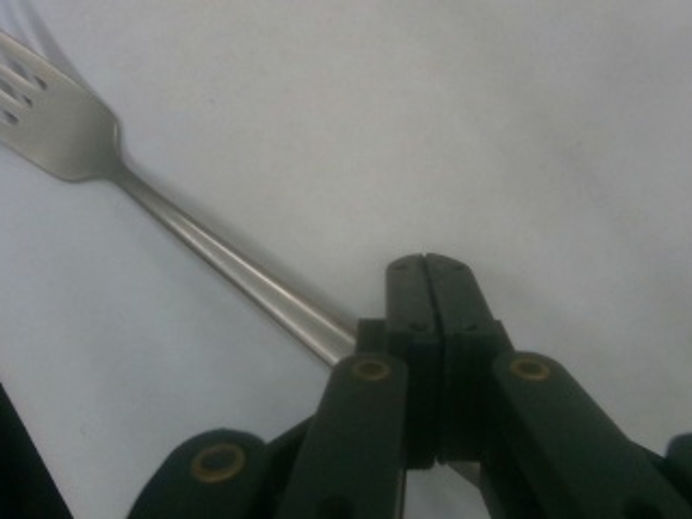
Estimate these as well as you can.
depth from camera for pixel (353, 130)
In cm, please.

12.1 cm.

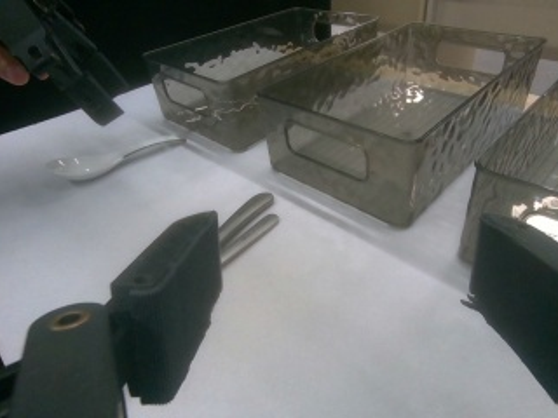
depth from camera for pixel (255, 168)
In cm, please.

37.4 cm.

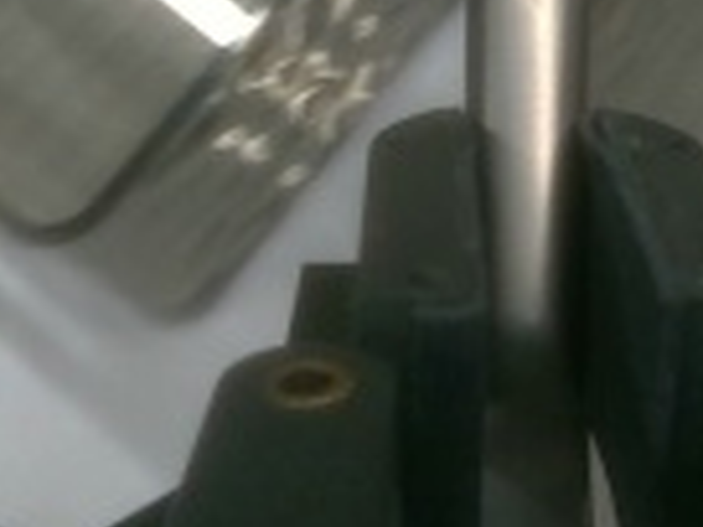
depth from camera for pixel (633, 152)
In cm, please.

8.6 cm.

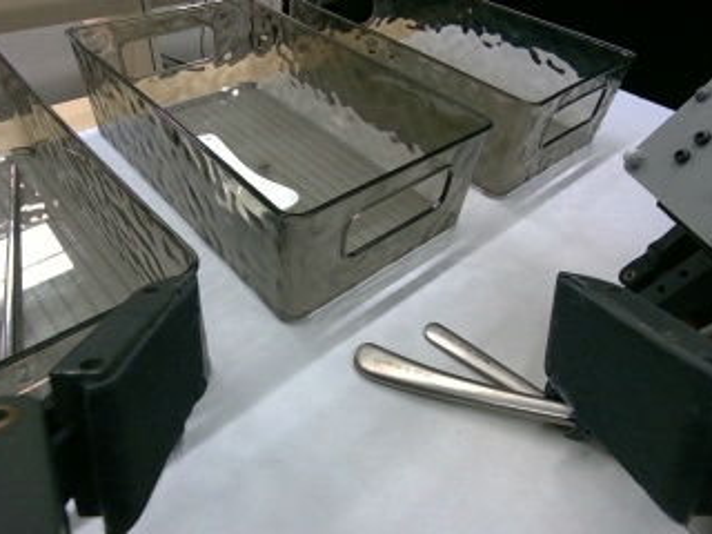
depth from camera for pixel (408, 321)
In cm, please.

27.4 cm.

